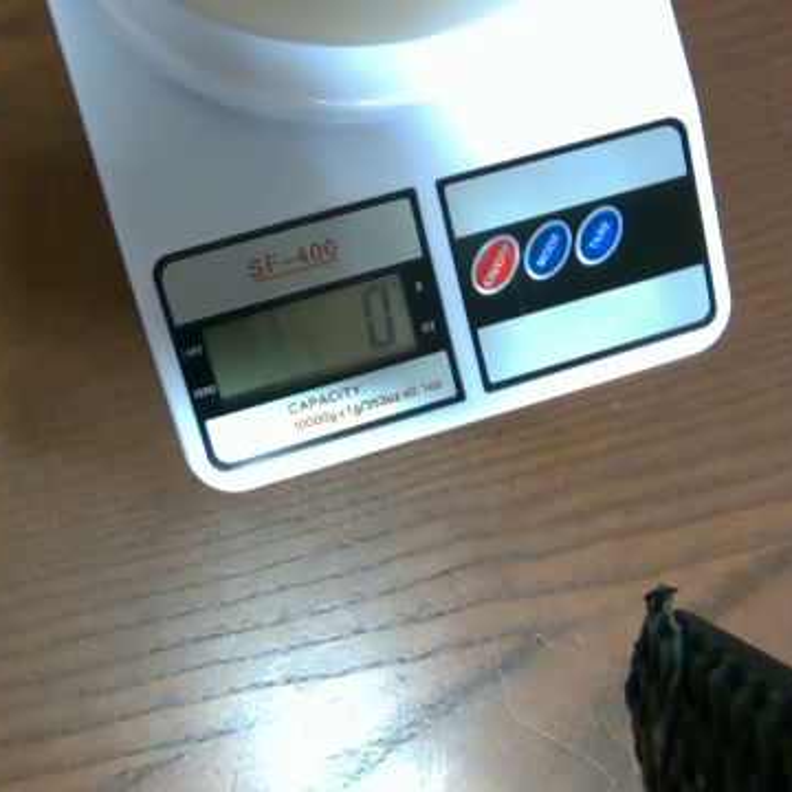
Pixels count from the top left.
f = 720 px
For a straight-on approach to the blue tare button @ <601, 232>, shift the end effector 80 millimetres to the right and 29 millimetres up.
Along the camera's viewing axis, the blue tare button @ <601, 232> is 185 millimetres out.
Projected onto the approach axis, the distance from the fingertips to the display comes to 97 millimetres.
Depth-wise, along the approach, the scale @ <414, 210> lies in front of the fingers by 111 millimetres.
